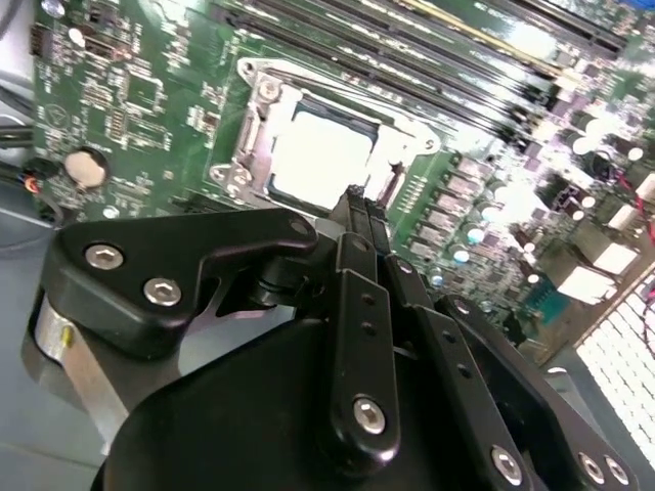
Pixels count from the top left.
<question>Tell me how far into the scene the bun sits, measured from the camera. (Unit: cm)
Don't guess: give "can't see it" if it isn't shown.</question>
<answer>can't see it</answer>
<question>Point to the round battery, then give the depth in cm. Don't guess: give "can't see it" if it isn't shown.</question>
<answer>(85, 167), 21 centimetres</answer>
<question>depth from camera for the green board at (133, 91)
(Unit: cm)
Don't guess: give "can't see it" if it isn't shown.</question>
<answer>Around 19 centimetres</answer>
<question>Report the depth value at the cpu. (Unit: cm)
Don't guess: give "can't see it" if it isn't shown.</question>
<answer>Around 20 centimetres</answer>
